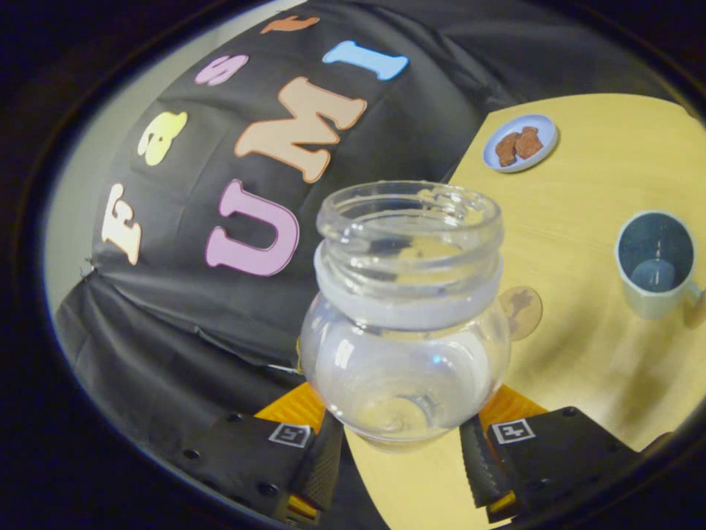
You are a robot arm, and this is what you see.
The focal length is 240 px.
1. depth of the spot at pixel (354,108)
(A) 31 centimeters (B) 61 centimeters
B
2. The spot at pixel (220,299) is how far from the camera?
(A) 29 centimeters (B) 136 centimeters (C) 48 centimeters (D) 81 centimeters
D
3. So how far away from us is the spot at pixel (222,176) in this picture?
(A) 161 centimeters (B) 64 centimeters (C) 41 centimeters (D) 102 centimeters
B
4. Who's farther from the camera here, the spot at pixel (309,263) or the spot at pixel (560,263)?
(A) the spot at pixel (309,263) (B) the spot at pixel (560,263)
A
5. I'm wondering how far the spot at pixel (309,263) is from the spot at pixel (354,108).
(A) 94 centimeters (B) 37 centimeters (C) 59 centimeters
C
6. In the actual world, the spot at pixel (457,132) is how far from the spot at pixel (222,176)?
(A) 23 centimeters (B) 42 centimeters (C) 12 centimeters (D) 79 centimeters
D
